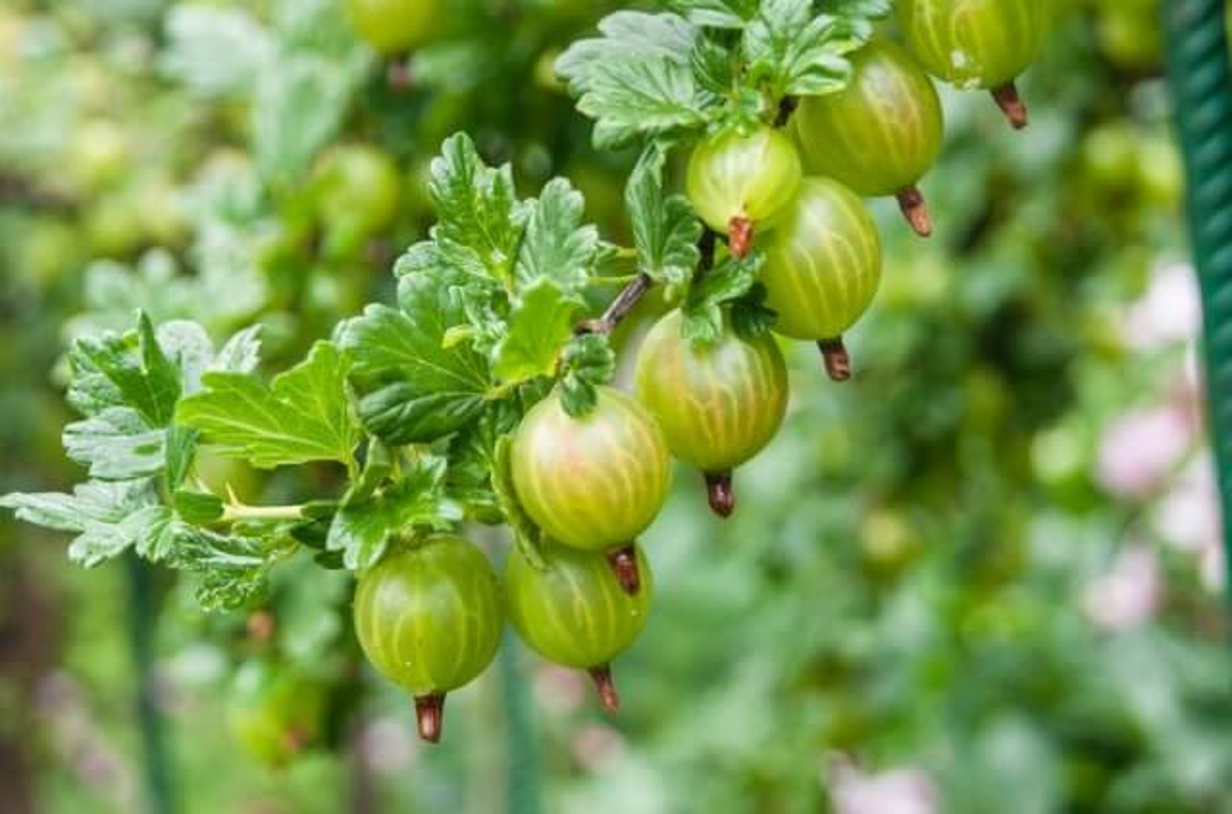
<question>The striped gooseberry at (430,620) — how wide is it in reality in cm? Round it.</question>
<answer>Roughly 2 cm</answer>
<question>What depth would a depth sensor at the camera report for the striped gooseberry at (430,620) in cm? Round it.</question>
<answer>Roughly 30 cm</answer>
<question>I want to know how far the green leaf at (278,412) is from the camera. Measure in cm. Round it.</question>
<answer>Roughly 31 cm</answer>
